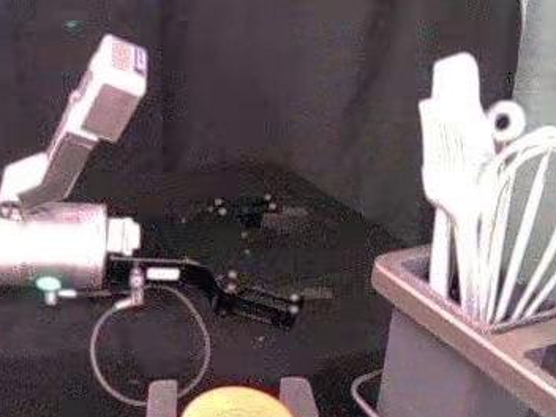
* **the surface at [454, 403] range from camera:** 305 millimeters
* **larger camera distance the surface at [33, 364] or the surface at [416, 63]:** the surface at [416, 63]
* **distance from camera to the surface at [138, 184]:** 818 millimeters
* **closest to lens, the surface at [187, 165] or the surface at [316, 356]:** the surface at [316, 356]
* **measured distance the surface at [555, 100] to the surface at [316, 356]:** 560 millimeters
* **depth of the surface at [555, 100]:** 877 millimeters
